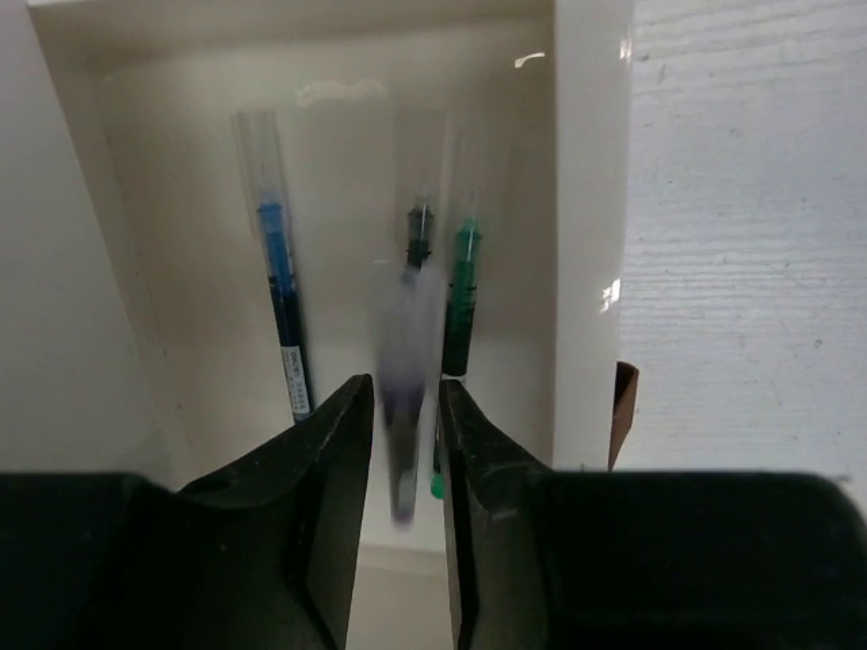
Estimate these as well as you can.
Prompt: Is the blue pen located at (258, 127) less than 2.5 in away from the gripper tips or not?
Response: no

